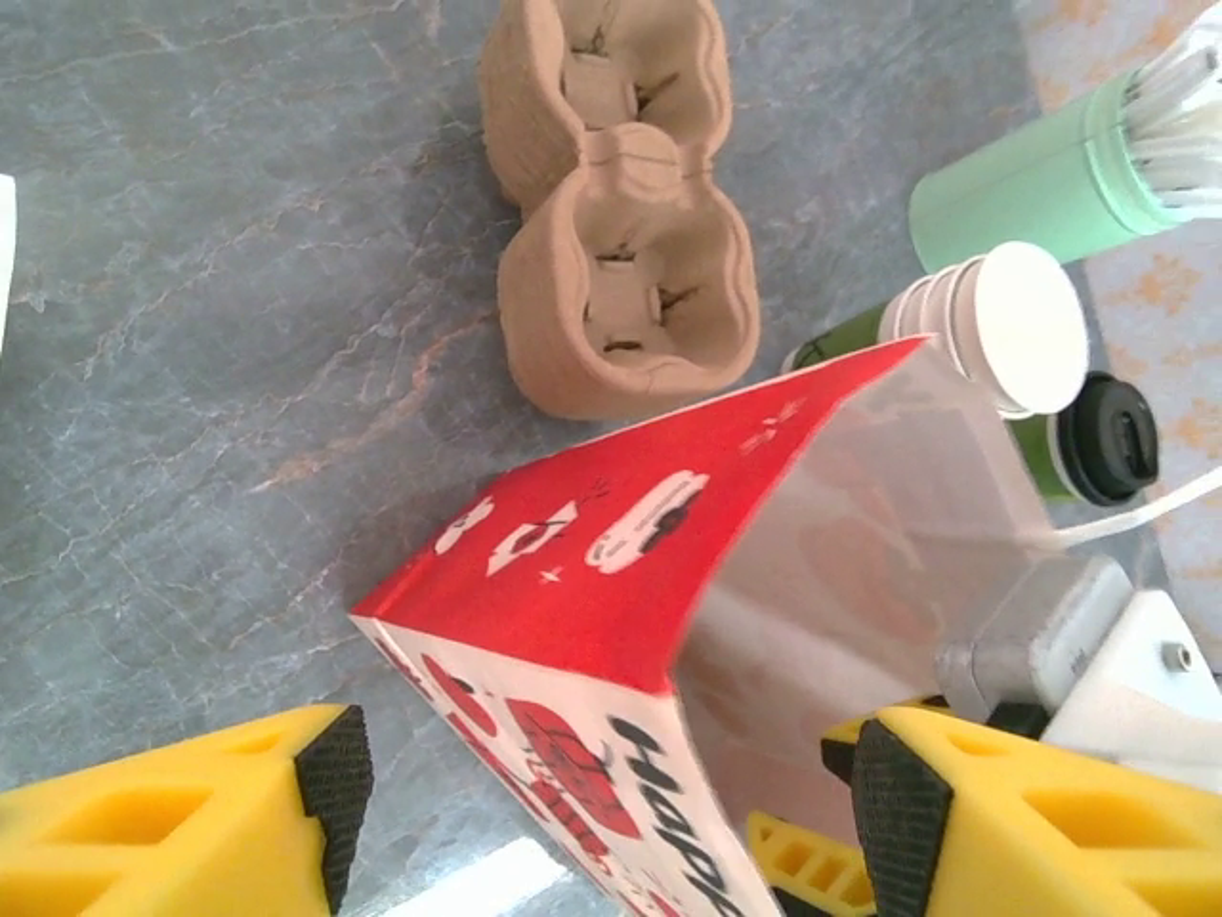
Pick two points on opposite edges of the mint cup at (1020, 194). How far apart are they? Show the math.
True size: about 15.1 cm
Endpoints: (911, 232), (1128, 158)
Apparent size = sqrt((1128 - 911)^2 + (232 - 158)^2) = 229 px
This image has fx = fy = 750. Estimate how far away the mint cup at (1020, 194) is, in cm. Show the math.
Depth = focal length * true size / apparent size = 750 * 15.1 / 229 = 49.5 cm
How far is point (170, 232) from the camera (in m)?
0.338
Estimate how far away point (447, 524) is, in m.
0.377
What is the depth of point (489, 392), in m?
0.402
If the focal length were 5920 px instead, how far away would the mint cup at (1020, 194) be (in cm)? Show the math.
Depth = focal length * true size / apparent size = 5920 * 15.1 / 229 = 390.4 cm
